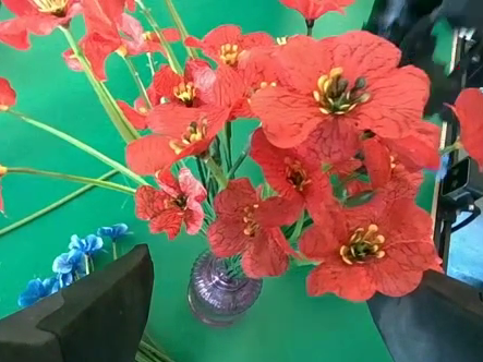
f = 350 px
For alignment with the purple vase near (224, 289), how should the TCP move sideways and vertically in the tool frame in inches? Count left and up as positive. (0.5, -4.0)
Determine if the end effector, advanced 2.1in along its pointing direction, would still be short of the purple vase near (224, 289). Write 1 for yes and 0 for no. 1
